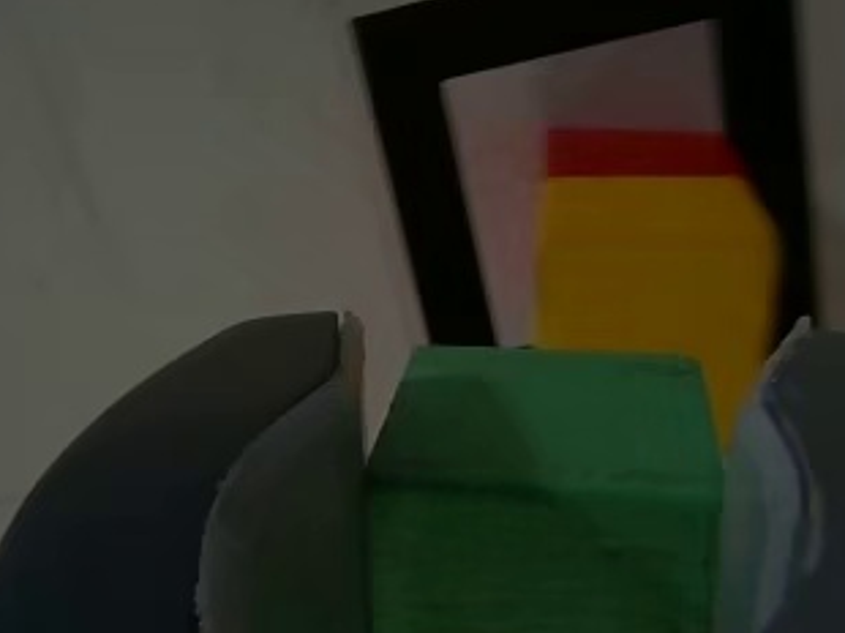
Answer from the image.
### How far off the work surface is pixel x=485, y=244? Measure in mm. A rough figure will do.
0

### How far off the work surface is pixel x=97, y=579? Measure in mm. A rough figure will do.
197

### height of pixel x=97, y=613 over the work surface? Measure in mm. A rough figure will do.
201

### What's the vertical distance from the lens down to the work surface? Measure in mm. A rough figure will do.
257

